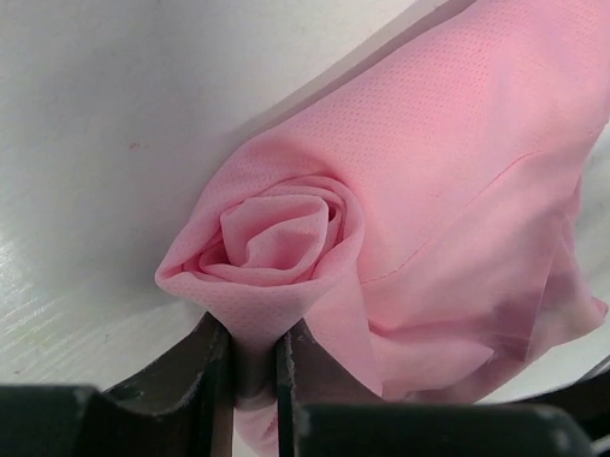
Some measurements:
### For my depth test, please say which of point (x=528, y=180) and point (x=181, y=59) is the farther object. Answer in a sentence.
For point (x=528, y=180) versus point (x=181, y=59), the deeper object is point (x=528, y=180).

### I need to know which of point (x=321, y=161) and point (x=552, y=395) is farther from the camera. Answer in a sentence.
Checking point (x=321, y=161) against point (x=552, y=395), the farther from the camera turns out to be point (x=552, y=395).

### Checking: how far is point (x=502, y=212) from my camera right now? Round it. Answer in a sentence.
Along the camera's viewing axis, point (x=502, y=212) is 19 centimeters out.

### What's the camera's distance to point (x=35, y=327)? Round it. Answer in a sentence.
Along the camera's viewing axis, point (x=35, y=327) is 13 centimeters out.

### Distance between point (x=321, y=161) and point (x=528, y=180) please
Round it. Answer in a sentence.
Point (x=321, y=161) and point (x=528, y=180) are 10 centimeters apart.

